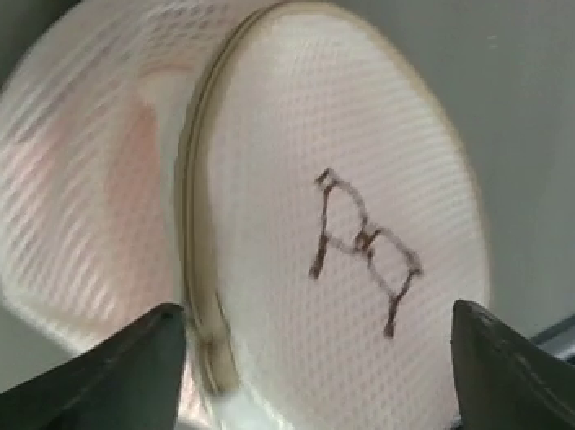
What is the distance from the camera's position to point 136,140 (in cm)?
20.0

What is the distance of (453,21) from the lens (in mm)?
321

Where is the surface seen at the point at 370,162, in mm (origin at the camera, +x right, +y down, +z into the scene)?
(28, -18, 213)

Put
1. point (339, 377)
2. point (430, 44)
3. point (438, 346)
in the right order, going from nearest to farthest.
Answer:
point (339, 377) → point (438, 346) → point (430, 44)

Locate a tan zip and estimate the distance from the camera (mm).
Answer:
(199, 235), 161 mm

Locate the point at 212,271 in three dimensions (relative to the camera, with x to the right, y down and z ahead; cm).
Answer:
(-1.9, 1.4, 16.1)

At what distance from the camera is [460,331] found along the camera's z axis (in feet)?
0.443

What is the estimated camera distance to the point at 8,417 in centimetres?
8.2

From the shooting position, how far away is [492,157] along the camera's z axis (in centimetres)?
38.3

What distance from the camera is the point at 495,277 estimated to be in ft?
1.441

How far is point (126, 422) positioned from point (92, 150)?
11.4 cm

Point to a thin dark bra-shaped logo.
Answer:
[362,251]

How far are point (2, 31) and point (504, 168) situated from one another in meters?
0.296

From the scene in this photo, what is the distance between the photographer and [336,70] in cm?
20.9

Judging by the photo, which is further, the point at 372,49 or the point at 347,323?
the point at 372,49

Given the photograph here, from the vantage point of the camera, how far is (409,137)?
0.231m

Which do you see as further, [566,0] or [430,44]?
[566,0]

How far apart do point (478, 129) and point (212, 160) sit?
0.240 metres

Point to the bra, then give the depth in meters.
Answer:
[126,188], 0.199 meters

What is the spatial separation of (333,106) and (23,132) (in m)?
0.098
